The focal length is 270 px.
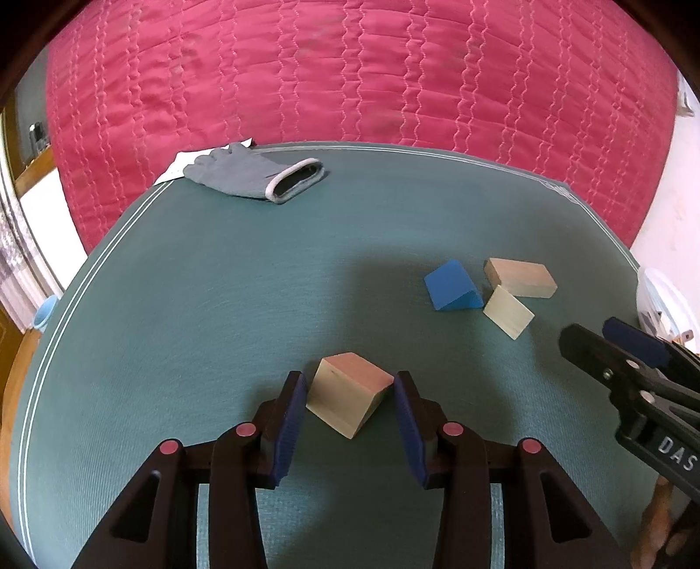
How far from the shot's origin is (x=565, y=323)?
0.165 meters

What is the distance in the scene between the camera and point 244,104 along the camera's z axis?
0.324m

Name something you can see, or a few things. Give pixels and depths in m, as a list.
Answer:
- table (219,306): 0.161 m
- long wooden block (521,277): 0.173 m
- blue wedge (451,286): 0.164 m
- grey glove (258,177): 0.251 m
- pale wedge (508,312): 0.149 m
- wooden cube (350,394): 0.112 m

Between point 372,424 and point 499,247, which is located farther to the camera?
point 499,247

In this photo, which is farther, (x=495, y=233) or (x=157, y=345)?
(x=495, y=233)

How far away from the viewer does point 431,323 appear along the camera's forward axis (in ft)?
0.526

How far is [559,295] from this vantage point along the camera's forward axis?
185mm

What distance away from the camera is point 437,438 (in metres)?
0.075

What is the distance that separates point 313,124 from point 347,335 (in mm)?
387

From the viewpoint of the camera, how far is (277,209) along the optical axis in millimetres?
238

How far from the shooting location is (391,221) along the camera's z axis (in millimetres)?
231

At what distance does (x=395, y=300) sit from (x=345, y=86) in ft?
1.245

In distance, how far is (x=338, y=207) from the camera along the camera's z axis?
24.3cm

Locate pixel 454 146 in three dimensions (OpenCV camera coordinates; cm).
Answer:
(18.5, -29.0, 39.9)

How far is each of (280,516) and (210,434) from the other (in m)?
0.052

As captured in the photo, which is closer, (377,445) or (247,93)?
(377,445)

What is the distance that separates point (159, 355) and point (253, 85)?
0.424 meters

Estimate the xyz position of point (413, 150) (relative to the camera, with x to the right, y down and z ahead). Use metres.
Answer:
(0.100, -0.255, 0.379)
